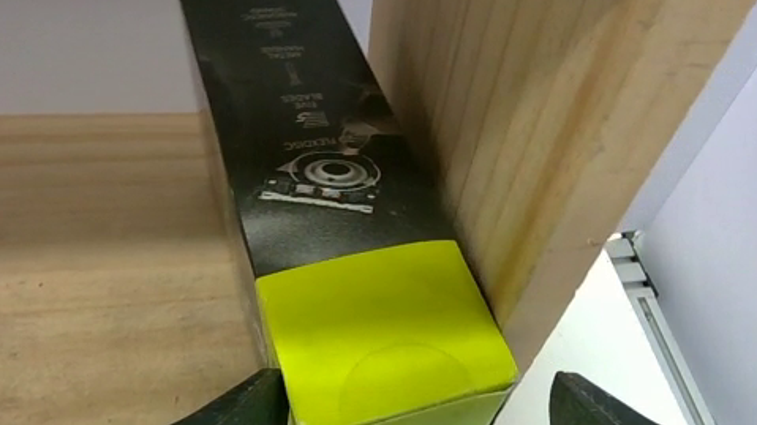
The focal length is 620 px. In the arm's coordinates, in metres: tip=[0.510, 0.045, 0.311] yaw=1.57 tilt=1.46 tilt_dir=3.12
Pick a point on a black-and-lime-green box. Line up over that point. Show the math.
Black-and-lime-green box: pixel (372, 318)
Going straight down, the gripper lands at: (408, 374)
Error right in the picture ≈ -0.009 m
Error up in the picture ≈ 0.011 m
Picture right, in the arm's axes = (cos(yaw), sin(yaw)) = (cos(1.57), sin(1.57)) = (0.001, 1.000)
Picture up, in the arm's axes = (-sin(yaw), cos(yaw)) = (-1.000, 0.001)
Move = error right × picture right + error up × picture up = -0.009 × (0.001, 1.000) + 0.011 × (-1.000, 0.001) = (-0.011, -0.009) m
Target = tip + move = (0.510, 0.045) + (-0.011, -0.009) = (0.499, 0.036) m
Distance to move = √((-0.011)² + (-0.009)²) = 0.014 m
Lined up before moving (within 0.02 m)? 0.014 < 0.02, so yes
